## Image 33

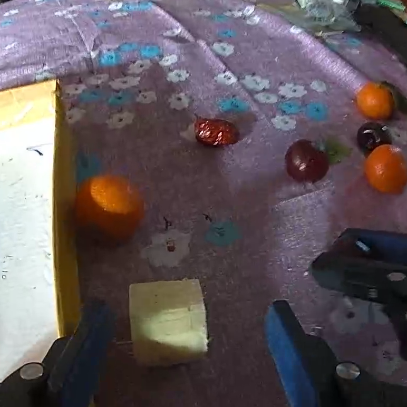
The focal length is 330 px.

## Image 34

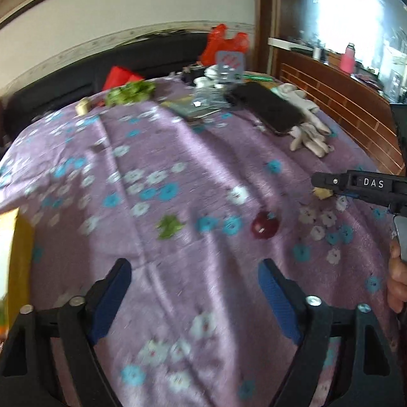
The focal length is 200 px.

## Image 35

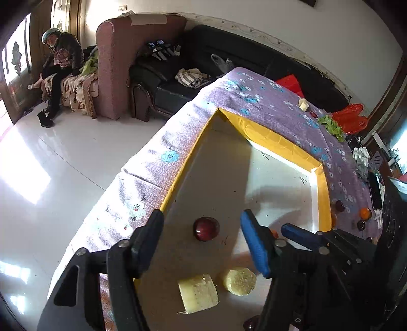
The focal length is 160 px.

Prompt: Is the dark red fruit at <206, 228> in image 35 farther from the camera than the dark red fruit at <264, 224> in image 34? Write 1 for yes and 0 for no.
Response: 0

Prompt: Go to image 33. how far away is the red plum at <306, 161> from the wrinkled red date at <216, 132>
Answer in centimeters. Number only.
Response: 6.3

